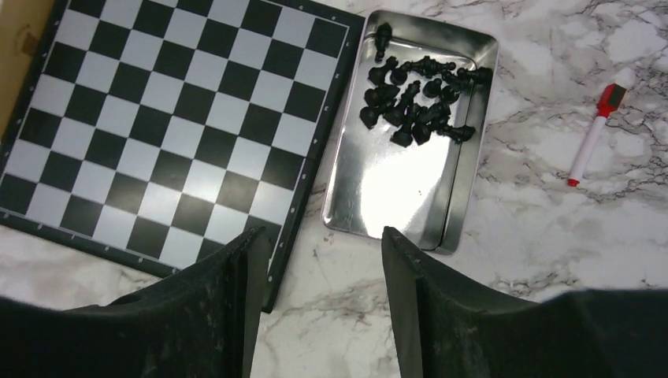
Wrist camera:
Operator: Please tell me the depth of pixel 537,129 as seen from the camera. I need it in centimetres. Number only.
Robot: 33
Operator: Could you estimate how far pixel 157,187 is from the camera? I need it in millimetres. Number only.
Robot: 304
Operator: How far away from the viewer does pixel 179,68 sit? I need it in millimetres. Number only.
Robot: 310
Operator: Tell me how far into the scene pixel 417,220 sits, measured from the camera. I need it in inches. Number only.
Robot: 13
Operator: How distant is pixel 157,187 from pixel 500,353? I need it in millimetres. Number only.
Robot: 316
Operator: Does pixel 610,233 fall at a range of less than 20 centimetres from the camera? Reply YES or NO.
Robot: NO
